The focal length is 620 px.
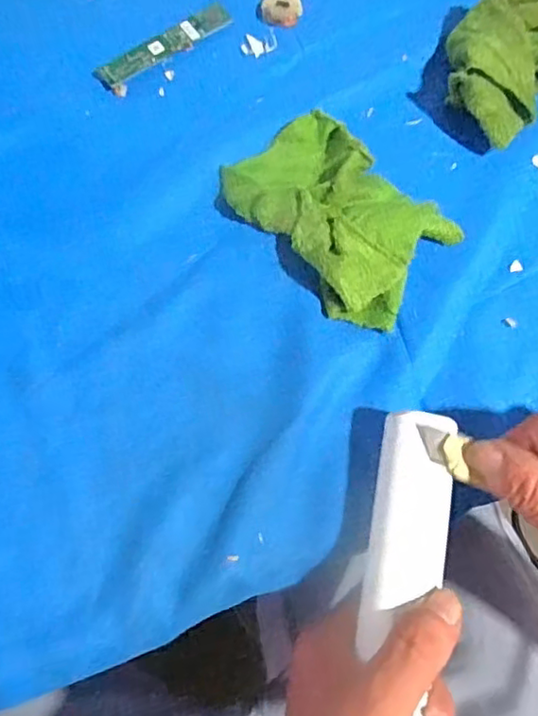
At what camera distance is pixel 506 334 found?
1.148 feet

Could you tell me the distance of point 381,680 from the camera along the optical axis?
0.249 m

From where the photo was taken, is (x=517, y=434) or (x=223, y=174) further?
(x=223, y=174)

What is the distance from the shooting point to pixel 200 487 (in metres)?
0.319

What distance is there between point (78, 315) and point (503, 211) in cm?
25.8

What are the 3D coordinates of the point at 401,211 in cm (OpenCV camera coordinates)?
(7.6, -8.4, 35.4)

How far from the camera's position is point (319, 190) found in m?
0.356

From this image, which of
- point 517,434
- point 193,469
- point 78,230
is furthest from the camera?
point 78,230

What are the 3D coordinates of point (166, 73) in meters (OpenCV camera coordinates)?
(-0.065, -0.180, 0.390)

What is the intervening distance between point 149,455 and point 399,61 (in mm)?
292

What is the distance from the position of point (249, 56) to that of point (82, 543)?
310mm

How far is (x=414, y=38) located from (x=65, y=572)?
38.3 cm

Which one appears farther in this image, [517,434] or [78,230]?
[78,230]

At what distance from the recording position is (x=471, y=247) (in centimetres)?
36.4

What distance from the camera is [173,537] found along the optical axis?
31.0 centimetres

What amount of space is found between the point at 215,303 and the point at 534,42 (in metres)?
0.263

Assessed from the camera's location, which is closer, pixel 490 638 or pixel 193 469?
pixel 193 469

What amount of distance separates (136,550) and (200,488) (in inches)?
1.69

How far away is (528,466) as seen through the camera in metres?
0.272

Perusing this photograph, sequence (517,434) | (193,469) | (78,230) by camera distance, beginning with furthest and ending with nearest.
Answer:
(78,230), (193,469), (517,434)

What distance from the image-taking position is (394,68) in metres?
0.397

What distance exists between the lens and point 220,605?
0.305 m

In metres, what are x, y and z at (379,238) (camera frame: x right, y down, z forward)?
(0.062, -0.067, 0.345)
